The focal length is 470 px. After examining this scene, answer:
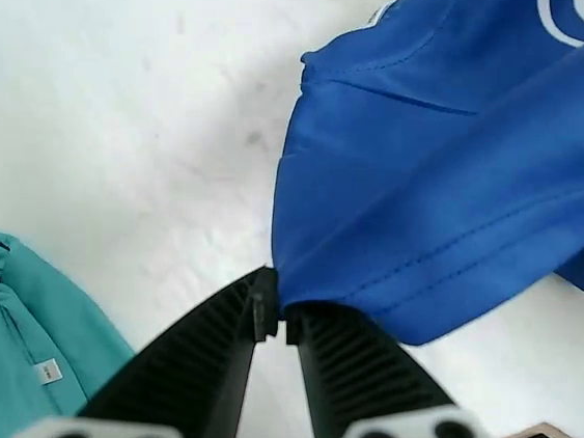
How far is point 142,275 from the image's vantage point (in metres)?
0.295

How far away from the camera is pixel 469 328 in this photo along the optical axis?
0.857 feet

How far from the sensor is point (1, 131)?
0.297 meters

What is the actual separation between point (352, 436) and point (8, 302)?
0.892ft

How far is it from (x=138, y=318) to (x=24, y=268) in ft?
0.240

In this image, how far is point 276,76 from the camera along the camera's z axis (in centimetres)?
26.0

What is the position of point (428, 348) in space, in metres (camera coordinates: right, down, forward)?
(0.078, 0.074, 0.267)

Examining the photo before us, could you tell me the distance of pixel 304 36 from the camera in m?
0.254

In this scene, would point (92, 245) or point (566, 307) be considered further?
point (92, 245)

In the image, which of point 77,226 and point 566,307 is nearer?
point 566,307

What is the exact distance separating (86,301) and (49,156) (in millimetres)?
93

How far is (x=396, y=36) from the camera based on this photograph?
0.228m

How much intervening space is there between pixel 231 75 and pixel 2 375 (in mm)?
230

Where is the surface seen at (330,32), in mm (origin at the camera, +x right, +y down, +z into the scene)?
(21, -100, 251)

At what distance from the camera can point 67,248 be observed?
0.301 m

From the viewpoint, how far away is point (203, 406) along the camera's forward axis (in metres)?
0.085

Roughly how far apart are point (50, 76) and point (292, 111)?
0.489ft

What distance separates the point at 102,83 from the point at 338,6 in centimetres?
14.4

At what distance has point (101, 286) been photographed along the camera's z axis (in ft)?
0.989

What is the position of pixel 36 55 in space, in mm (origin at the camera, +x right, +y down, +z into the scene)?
(-153, -98, 285)
